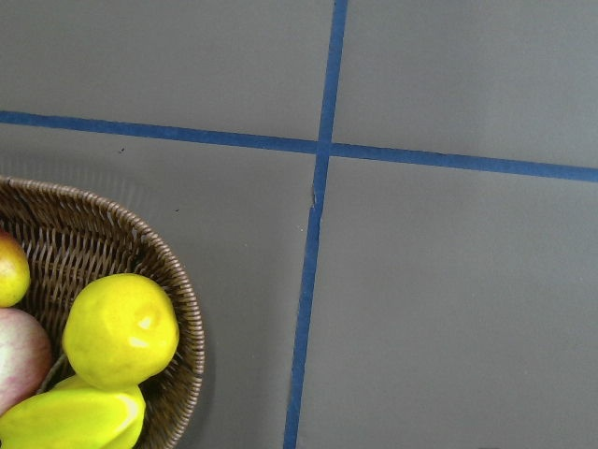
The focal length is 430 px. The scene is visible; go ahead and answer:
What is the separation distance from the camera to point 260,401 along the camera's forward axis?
1.118 feet

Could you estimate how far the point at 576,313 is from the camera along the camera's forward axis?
1.068 feet

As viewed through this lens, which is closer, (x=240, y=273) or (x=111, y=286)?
(x=111, y=286)

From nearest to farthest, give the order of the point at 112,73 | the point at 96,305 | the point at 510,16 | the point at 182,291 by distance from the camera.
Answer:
the point at 96,305 → the point at 182,291 → the point at 510,16 → the point at 112,73

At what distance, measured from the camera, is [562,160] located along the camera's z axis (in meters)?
0.32

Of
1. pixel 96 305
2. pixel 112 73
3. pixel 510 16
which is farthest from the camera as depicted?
pixel 112 73

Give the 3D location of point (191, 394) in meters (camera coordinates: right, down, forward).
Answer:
(-0.075, 0.118, 0.299)

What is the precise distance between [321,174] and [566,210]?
18.5 centimetres

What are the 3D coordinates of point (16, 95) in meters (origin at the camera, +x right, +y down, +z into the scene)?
(-0.229, -0.102, 0.347)

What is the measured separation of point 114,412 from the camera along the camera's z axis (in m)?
0.28

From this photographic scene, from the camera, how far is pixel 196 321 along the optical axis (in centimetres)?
29.7

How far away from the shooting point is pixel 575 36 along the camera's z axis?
31.7cm

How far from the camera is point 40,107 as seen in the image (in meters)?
0.35

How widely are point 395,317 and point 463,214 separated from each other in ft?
0.31

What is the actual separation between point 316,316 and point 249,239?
0.08 m

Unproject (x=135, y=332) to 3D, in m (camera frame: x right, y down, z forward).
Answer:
(-0.104, 0.069, 0.272)

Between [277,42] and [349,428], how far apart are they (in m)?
0.30

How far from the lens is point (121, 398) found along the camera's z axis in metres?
0.29

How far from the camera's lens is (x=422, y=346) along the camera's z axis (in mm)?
333

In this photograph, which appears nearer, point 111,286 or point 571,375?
point 111,286

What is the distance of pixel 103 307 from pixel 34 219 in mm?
117

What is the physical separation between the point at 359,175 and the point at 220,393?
0.20 meters
